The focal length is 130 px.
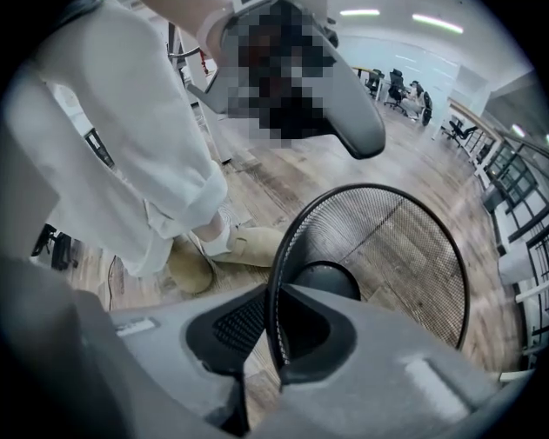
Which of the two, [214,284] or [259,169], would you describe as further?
[259,169]

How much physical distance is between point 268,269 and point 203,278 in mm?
190

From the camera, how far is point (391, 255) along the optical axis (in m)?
0.331

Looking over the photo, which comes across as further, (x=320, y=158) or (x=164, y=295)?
(x=320, y=158)

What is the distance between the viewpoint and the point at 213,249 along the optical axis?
30.9 cm

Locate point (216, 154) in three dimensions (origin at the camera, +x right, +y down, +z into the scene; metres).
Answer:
(-0.369, -0.411, 0.734)

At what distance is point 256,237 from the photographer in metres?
0.333

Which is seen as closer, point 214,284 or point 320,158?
point 214,284

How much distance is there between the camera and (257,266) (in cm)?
36.2

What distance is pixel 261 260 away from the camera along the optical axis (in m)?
0.336

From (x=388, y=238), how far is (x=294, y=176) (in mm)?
443

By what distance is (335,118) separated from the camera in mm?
61

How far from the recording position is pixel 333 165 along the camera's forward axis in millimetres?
590

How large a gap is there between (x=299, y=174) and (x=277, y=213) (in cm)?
23.6

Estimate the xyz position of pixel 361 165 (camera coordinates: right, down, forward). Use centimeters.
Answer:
(45.9, -28.4, 58.3)

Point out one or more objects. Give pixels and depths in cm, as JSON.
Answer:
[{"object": "shoes", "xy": [253, 243], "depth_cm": 32.6}]

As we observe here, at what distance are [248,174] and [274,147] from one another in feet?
0.937

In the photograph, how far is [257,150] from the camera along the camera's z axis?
0.719m
